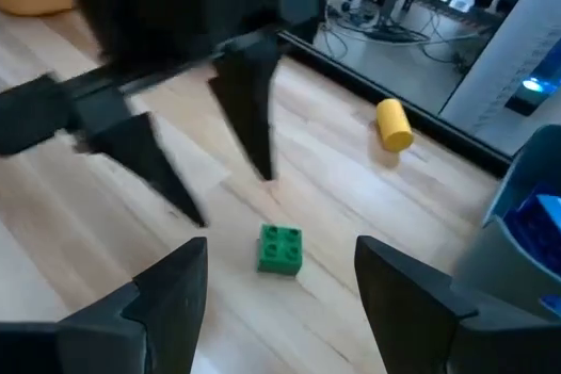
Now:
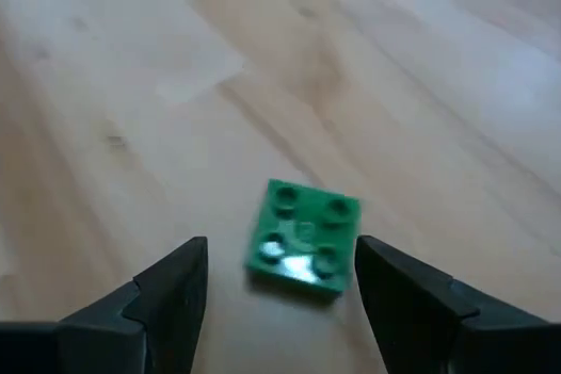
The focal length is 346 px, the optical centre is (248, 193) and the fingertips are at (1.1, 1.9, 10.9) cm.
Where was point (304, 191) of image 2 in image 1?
[279, 228]
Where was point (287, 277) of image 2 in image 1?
[280, 262]
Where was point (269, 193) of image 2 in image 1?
[264, 229]
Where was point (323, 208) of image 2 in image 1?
[288, 233]
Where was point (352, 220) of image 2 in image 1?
[299, 236]
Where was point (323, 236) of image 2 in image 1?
[289, 243]
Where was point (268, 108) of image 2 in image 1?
[246, 194]
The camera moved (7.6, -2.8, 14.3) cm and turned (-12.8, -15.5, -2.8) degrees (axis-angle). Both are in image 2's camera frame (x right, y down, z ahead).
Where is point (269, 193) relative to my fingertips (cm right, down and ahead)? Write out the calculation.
In image 1: (264, 229)
Lens distortion: small
Corrected for the turn = (264, 229) rotated by (12.8, 15.5, 2.8) degrees = (362, 154)
Parallax in x = 362 - 269 = 93 px
Pixels from centre = 362 - 248 = 114 px
Depth = (focal length · move right - pixels from centre · move ahead) / parallax = (346 · 7.6 - 114 · 14.3) / 93 = (2629.6 - 1630.2) / 93 = 999.4 / 93 = 10.7 cm
Right of the camera = (x - centre x) · depth / focal length = (269 - 248) · 10.7 / 346 = 0.6 cm
Down from the camera = (y - centre y) · depth / focal length = (193 - 193) · 10.7 / 346 = 0.0 cm
Offset = (right, down, depth) - fingertips = (0.6, 0.0, 10.7) - (1.1, 1.9, 10.9) = (-0.5, -1.9, -0.2) cm
Between the fingers? maybe
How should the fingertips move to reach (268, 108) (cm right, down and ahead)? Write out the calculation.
In image 1: (246, 194)
Lens distortion: small
Corrected for the turn = (246, 194) rotated by (12.8, 15.5, 2.8) degrees = (345, 116)
Parallax in x = 345 - 268 = 77 px
Pixels from centre = 345 - 248 = 97 px
Depth = (focal length · move right - pixels from centre · move ahead) / parallax = (346 · 7.6 - 97 · 14.3) / 77 = (2629.6 - 1387.1) / 77 = 1242.5 / 77 = 16.1 cm
Right of the camera = (x - centre x) · depth / focal length = (268 - 248) · 16.1 / 346 = 0.9 cm
Down from the camera = (y - centre y) · depth / focal length = (108 - 193) · 16.1 / 346 = -4.0 cm
Offset = (right, down, depth) - fingertips = (0.9, -4.0, 16.1) - (1.1, 1.9, 10.9) = (-0.2, -5.9, 5.2) cm
Between the fingers? no
